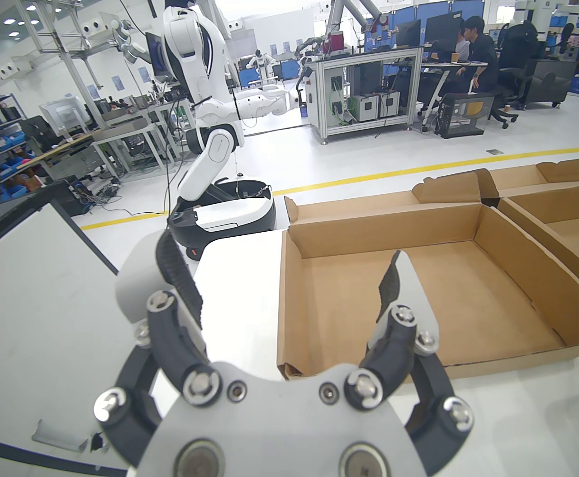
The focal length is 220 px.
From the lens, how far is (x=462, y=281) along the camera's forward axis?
29.4cm

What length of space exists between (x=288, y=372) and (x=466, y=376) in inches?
7.14

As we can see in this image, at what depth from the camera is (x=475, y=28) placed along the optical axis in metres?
2.119

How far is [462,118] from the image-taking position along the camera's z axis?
2404 millimetres

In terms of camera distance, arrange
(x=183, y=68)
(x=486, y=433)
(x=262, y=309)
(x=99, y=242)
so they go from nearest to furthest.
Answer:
(x=486, y=433), (x=262, y=309), (x=183, y=68), (x=99, y=242)

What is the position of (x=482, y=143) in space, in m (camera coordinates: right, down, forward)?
(2.182, -1.060, 2.199)

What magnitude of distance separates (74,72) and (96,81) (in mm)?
975

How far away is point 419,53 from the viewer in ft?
7.523

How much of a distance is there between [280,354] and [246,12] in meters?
6.047

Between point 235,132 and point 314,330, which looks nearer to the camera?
point 314,330

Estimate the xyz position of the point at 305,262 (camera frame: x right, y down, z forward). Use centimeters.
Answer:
(4.1, 3.7, 37.9)

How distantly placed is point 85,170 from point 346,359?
4178 millimetres

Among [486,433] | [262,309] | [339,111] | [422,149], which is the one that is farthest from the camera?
[339,111]

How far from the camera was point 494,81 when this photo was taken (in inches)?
89.48

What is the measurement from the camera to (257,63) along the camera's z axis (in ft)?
14.844

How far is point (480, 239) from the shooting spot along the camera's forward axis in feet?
1.082

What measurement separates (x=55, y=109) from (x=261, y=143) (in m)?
2.879

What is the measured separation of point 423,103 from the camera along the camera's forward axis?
9.030 feet

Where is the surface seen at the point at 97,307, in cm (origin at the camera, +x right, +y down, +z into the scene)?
(-36.4, 13.1, 40.6)

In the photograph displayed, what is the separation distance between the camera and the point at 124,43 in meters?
2.402

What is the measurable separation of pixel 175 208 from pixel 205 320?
1.418 meters

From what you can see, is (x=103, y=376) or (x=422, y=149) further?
(x=422, y=149)

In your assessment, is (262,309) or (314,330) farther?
(262,309)
